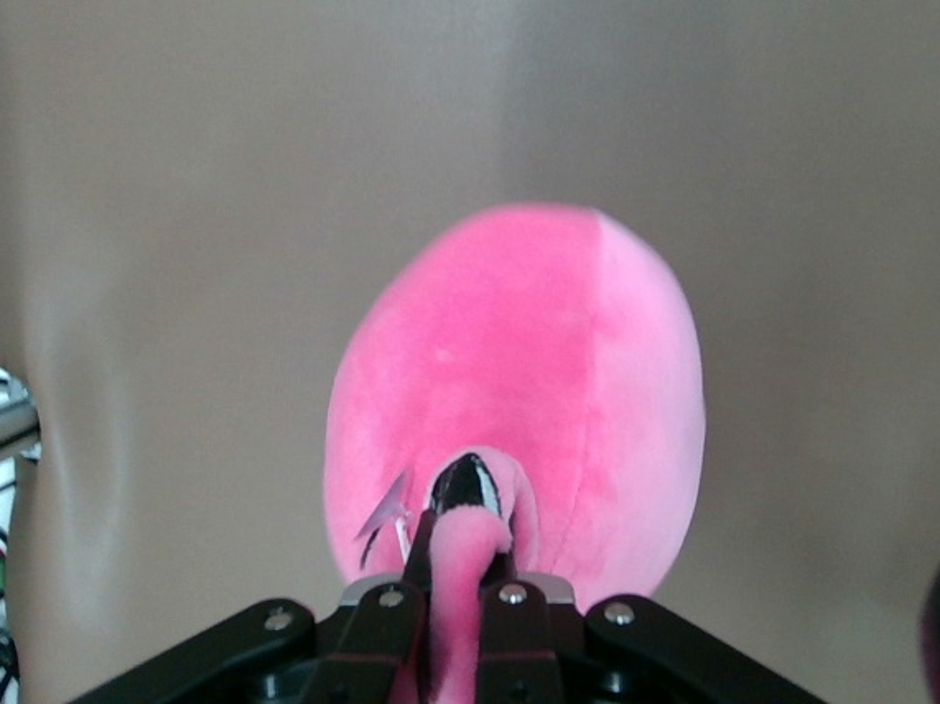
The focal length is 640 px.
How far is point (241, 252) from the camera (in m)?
0.57
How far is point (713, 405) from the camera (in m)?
0.58
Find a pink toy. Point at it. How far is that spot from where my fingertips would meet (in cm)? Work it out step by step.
Where the fingertips would meet: at (467, 543), depth ≈ 16.4 cm
Pink toy: at (532, 346), depth ≈ 19.7 cm
Ahead = object depth - fingertip depth = 19.7 - 16.4 = 3.3 cm
Right of the fingertips ≈ 1.8 cm
Down from the fingertips ≈ -4.9 cm
Distance = √(ahead² + right² + down²) = √(3.3² + 1.8² + (-4.9)²) = 6.2 cm
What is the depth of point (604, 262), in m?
0.23
